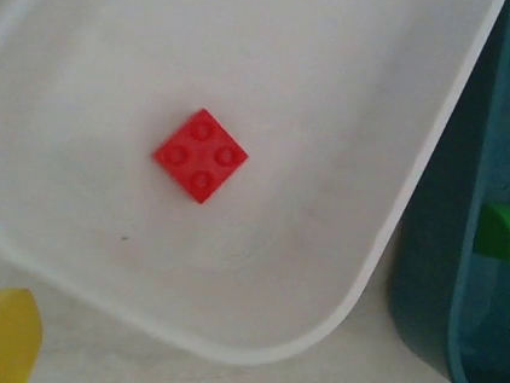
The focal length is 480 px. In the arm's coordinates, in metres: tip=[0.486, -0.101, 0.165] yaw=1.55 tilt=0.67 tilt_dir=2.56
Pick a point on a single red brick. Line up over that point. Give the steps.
Single red brick: at (200, 155)
Going straight down, the gripper lands at: (156, 234)
Offset right in the image ~ 0.017 m
Offset up in the image ~ 0.037 m
Image right, in the arm's axes = (cos(yaw), sin(yaw)) = (cos(1.55), sin(1.55)) = (0.021, 1.000)
Image up, in the arm's axes = (-sin(yaw), cos(yaw)) = (-1.000, 0.021)
Move = offset right * image right + offset up * image up = 0.017 * (0.021, 1.000) + 0.037 * (-1.000, 0.021) = (-0.037, 0.018) m
Target = tip + move = (0.486, -0.101) + (-0.037, 0.018) = (0.449, -0.083) m
Distance to move = sqrt((-0.037)**2 + 0.018**2) = 0.041 m
Lined up to begin with (within 0.02 m)? 0.041 >= 0.02, so no
